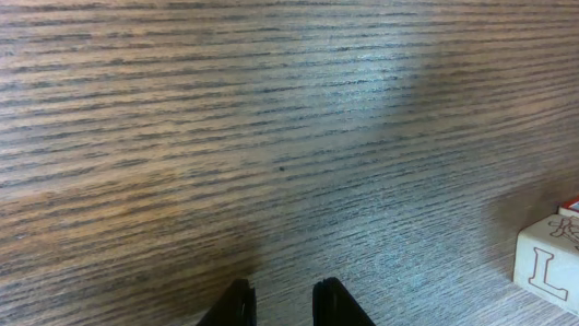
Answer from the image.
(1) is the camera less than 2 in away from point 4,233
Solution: no
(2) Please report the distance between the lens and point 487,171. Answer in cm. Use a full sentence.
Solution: The distance from the camera to point 487,171 is 14.2 cm.
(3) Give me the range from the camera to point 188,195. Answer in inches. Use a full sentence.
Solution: Point 188,195 sits 3.5 in from the camera.
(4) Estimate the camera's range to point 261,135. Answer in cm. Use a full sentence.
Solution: Point 261,135 is at a depth of 9.5 cm.
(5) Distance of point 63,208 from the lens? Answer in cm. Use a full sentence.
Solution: Looking through the camera, point 63,208 is about 7.7 cm away.
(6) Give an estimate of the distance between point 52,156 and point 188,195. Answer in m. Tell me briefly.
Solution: Straight-line distance, point 52,156 to point 188,195: 0.030 m.
